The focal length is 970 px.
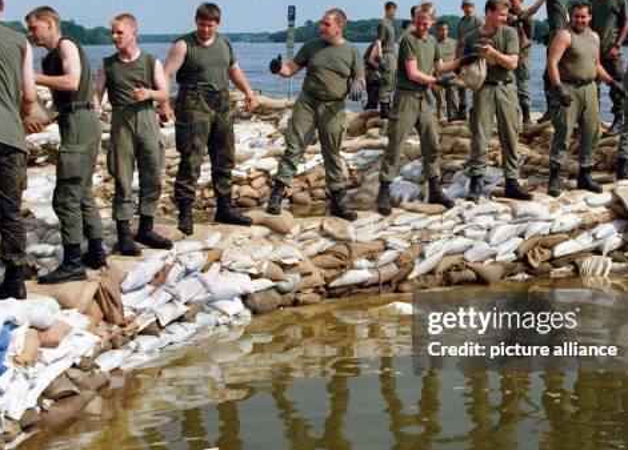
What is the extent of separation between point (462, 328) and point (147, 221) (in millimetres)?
2582

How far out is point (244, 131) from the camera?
13.5 m

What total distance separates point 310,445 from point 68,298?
2184mm

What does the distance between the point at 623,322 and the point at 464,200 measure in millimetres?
2527

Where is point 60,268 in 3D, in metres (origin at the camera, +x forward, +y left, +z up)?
(6.66, 1.73, -0.30)

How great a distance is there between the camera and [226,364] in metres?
6.52

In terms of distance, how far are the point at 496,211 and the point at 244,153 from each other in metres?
3.91

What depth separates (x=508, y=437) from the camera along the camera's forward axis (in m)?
5.11

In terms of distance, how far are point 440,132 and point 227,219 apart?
12.4ft

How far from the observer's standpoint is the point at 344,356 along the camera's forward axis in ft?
21.6

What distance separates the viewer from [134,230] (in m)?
7.97

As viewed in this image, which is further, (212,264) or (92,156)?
(212,264)

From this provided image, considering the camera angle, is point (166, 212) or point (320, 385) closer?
point (320, 385)

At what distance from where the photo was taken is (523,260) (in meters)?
8.84

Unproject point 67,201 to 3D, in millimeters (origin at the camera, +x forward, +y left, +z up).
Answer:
(6609, 1673, 158)

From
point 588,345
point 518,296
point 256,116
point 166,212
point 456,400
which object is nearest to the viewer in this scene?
point 456,400

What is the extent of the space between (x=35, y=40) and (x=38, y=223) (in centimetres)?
333

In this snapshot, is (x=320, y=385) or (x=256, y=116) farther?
(x=256, y=116)

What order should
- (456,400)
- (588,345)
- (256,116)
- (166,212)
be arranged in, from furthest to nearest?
(256,116)
(166,212)
(588,345)
(456,400)

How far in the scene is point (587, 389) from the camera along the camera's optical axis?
5826 mm

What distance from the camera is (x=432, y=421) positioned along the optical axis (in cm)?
535

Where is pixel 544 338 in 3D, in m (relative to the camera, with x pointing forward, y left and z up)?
(6.94, -1.67, -0.82)

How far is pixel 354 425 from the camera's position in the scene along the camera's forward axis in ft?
17.5
